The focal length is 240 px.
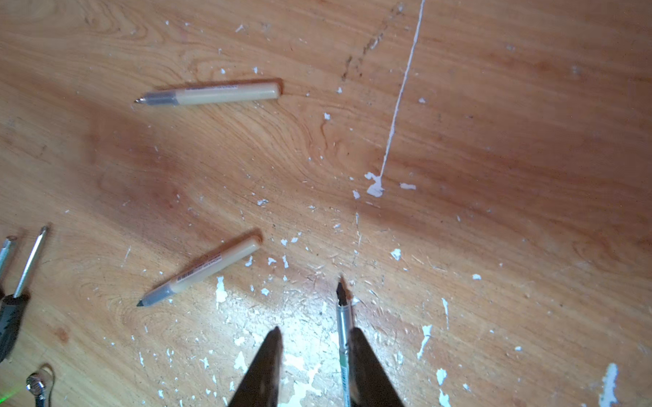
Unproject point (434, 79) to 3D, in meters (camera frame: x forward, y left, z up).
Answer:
(0.161, -0.070, 0.076)

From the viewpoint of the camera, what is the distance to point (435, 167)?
0.163 meters

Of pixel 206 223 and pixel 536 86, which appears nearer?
pixel 536 86

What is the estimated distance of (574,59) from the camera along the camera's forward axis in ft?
0.490

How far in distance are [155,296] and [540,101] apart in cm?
29.6

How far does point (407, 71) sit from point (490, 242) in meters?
0.116

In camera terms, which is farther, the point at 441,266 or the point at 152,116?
the point at 152,116

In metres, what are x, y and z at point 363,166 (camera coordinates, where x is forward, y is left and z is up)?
(0.170, -0.025, 0.024)

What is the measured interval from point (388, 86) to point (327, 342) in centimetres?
17.3

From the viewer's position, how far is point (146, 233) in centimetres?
20.1

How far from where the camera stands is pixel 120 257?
0.206 metres

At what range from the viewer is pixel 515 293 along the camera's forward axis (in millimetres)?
158

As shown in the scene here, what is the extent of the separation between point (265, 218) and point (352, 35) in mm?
136

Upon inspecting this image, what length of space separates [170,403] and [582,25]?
0.384 m

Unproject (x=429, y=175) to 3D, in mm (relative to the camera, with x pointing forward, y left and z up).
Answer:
(164, -68, 17)

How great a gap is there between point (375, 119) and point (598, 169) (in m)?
0.131

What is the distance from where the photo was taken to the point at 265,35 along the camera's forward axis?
0.178 meters

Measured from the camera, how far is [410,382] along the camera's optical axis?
0.170 m

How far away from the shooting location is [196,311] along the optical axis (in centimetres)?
19.5

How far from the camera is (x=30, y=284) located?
0.224m

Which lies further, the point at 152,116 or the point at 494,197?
the point at 152,116
